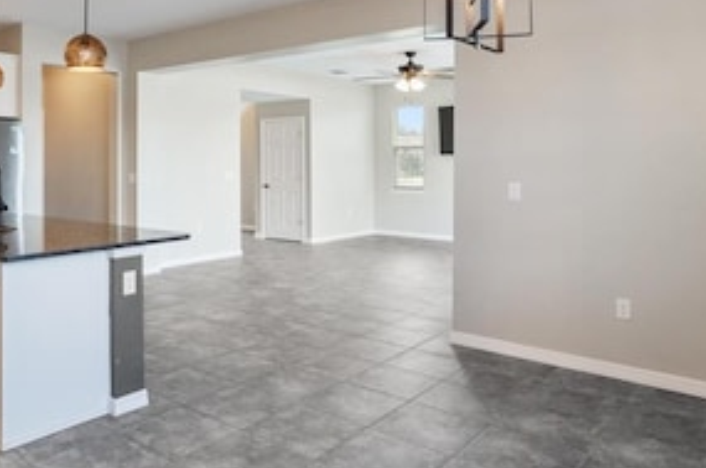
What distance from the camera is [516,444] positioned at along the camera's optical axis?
3.34m

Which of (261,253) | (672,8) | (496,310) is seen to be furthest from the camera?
(261,253)

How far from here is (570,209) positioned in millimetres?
4433

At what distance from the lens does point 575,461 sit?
3.20m

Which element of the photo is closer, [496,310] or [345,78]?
[496,310]

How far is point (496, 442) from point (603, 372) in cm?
137

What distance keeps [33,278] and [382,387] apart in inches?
82.7

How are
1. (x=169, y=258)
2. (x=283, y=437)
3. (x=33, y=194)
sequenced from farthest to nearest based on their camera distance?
(x=169, y=258) → (x=33, y=194) → (x=283, y=437)

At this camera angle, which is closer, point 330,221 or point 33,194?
point 33,194

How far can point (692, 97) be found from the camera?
400cm

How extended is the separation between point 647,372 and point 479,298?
107cm

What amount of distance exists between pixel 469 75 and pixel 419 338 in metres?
1.97

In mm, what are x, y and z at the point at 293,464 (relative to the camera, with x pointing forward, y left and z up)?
(2966, 299, -998)

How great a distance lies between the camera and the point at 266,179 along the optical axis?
419 inches

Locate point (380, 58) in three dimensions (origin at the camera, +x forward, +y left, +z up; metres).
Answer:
(8.41, -0.29, 2.35)

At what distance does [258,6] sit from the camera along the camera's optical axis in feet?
18.3

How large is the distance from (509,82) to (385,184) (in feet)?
22.6

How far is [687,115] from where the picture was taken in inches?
159

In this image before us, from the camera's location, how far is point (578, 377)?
4.37 metres

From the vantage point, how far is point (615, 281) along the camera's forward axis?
434 centimetres

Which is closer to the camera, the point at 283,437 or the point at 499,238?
the point at 283,437

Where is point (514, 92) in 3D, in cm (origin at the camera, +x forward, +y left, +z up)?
(454, -104, 99)

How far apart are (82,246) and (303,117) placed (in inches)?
289
